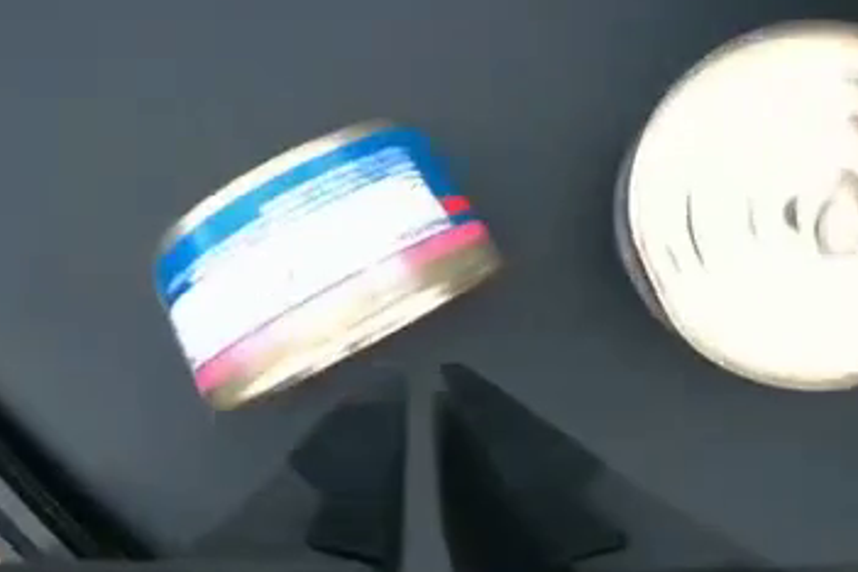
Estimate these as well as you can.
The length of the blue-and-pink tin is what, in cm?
7.4

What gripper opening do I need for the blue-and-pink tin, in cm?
4.7

